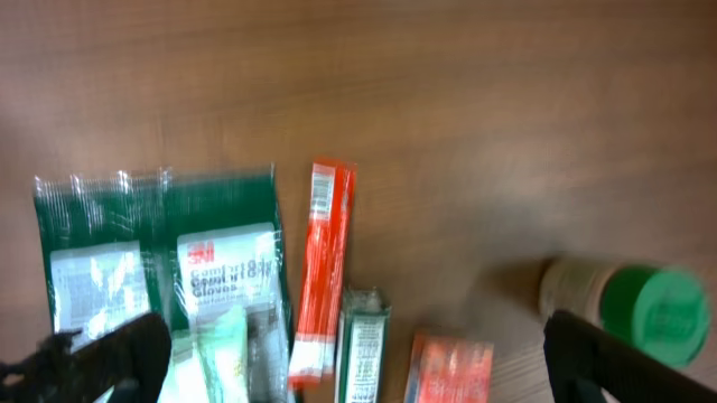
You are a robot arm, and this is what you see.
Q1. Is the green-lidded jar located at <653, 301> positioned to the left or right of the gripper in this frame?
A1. Pretty sure it's right.

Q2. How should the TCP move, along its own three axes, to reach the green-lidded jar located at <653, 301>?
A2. Move 18.9 cm to the right, 8.6 cm down and 10.9 cm forward.

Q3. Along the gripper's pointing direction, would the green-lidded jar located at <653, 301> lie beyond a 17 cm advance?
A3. No.

